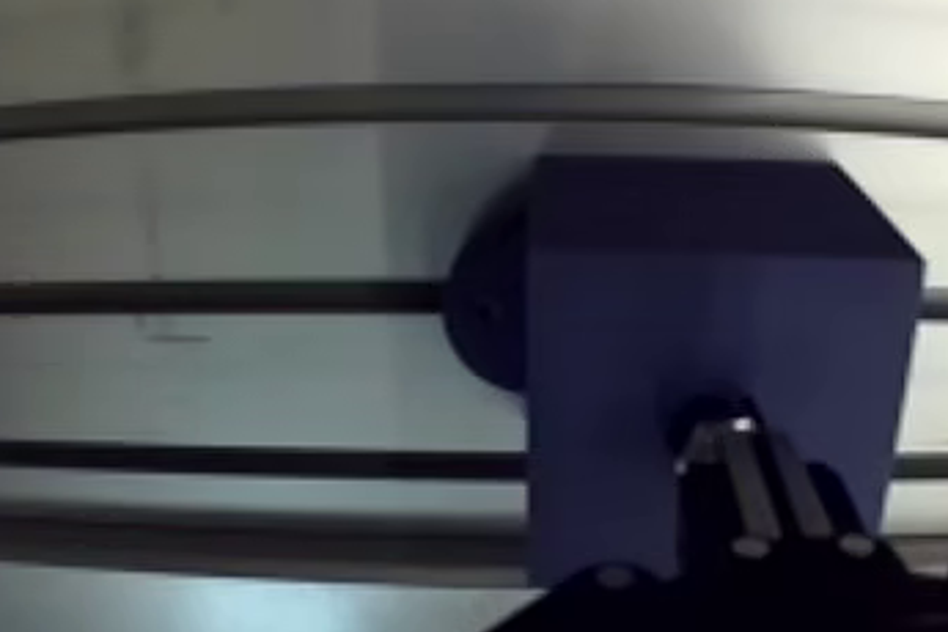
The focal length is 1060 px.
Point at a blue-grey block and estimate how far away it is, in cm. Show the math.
Position in the image: (726, 270)
Edge pixels: (528, 369), (905, 369)
Apparent size = 905 − 528 = 377 px
True size ≈ 7.3 cm
Depth = focal length × true size / apparent size = 1060 × 7.3 / 377 = 20.5 cm
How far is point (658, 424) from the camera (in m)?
0.202
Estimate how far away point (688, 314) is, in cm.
19.3
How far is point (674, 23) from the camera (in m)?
0.236
